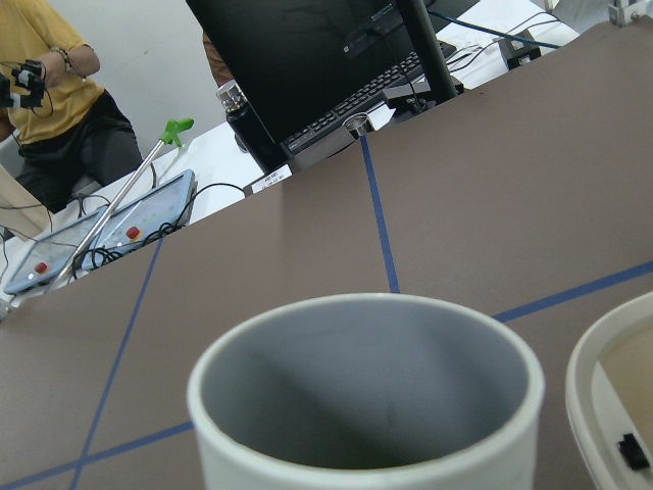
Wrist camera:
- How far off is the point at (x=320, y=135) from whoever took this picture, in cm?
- About 102.9 centimeters.
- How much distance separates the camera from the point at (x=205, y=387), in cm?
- Estimated at 12.1 centimeters.
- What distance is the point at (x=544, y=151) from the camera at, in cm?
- The camera is 52.7 centimeters from the point at (x=544, y=151).
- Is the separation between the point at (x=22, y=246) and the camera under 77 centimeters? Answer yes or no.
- no
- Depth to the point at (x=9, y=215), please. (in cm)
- Maybe 151.7 centimeters.
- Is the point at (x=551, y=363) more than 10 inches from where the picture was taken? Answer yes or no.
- yes
